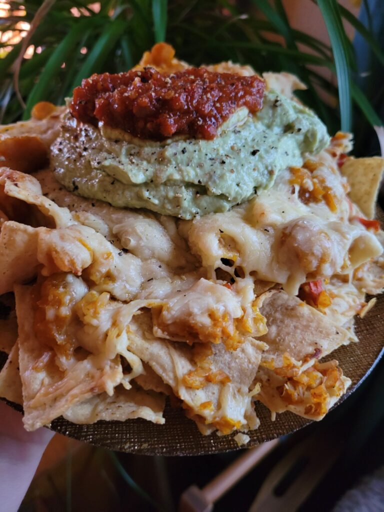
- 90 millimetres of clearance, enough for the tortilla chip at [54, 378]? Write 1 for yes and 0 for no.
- 1
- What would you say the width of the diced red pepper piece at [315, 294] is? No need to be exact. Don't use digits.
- Twelve millimetres.
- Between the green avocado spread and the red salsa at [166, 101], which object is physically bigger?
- The green avocado spread.
